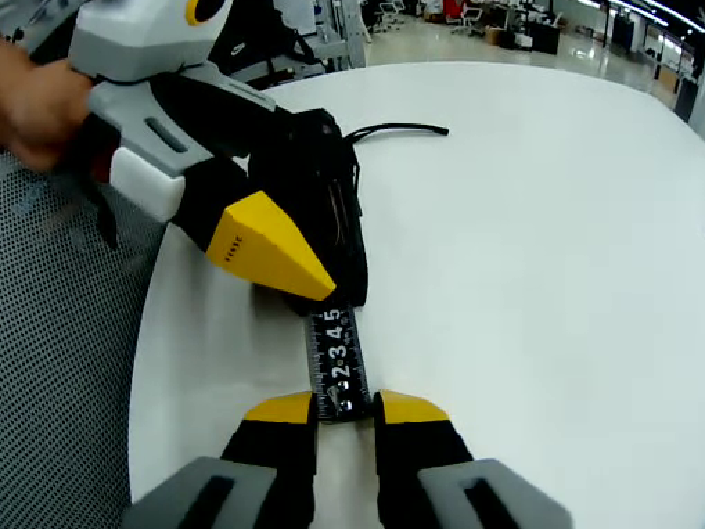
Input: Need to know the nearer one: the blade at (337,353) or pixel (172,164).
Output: Pixel (172,164) is the nearer one.
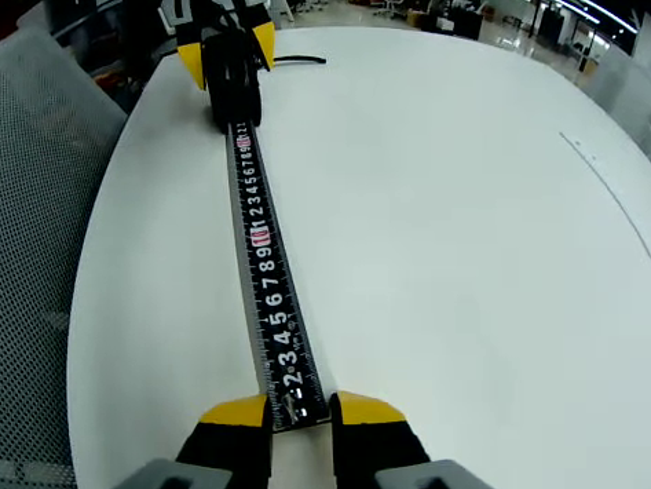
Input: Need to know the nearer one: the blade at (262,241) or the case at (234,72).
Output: The blade is the nearer one.
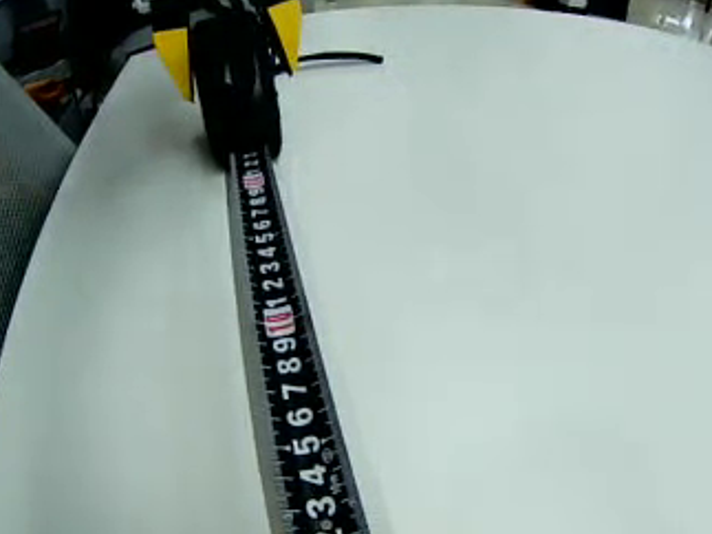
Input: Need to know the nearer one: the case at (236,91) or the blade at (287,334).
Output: The blade is the nearer one.
